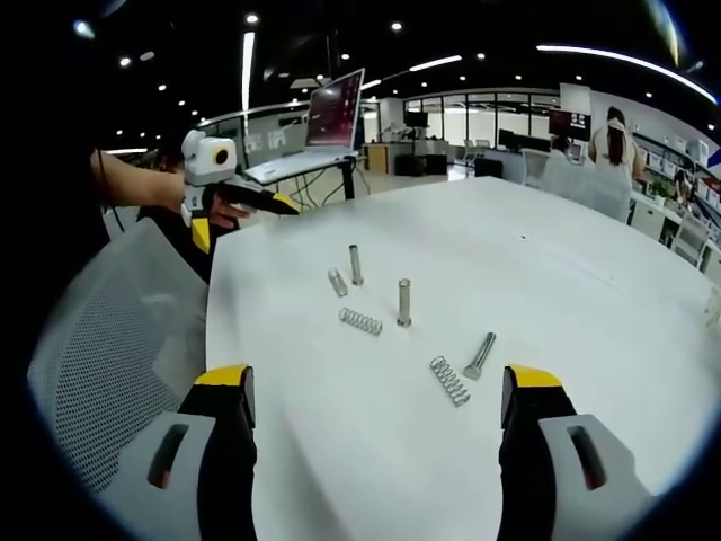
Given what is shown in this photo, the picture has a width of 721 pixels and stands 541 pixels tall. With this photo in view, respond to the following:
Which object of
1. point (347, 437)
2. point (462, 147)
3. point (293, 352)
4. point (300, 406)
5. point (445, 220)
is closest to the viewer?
point (347, 437)

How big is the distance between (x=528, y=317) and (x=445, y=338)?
0.380ft

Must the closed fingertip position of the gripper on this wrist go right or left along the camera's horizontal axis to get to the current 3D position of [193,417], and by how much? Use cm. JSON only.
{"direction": "left", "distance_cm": 7.0}

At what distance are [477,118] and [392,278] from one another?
648.5 cm

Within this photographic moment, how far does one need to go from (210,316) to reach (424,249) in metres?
0.366

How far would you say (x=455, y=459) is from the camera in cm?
12.5

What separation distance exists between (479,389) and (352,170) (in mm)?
767

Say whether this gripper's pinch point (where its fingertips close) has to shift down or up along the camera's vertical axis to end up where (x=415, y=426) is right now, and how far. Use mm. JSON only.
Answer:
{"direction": "down", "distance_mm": 66}

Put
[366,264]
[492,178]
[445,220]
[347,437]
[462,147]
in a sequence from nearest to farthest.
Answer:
1. [347,437]
2. [366,264]
3. [445,220]
4. [492,178]
5. [462,147]

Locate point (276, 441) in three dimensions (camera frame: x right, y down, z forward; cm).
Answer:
(-7.7, 14.3, 14.5)

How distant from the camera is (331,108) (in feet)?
1.971

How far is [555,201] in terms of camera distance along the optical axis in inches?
27.53

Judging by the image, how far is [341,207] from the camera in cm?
66.9

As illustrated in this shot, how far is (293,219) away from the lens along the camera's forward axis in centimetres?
62.3

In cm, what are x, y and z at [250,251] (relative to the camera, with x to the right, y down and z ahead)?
(-25.5, -3.0, 46.4)

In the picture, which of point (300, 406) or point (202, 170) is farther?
point (202, 170)

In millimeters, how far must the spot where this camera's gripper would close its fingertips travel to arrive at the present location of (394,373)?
90

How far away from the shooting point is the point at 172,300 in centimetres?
25.3

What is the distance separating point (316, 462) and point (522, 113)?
6607mm

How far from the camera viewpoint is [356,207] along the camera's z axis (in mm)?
659

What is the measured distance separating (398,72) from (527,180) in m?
4.403

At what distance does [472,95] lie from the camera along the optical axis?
457.7 centimetres

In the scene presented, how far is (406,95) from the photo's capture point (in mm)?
5354

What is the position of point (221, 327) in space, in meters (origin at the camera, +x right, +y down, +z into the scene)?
(-0.199, 0.082, 0.266)

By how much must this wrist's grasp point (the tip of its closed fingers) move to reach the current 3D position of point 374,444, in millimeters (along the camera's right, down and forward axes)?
(-1, 75, 20)

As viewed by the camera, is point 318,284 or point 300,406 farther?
point 318,284

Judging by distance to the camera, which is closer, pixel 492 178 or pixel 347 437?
pixel 347 437
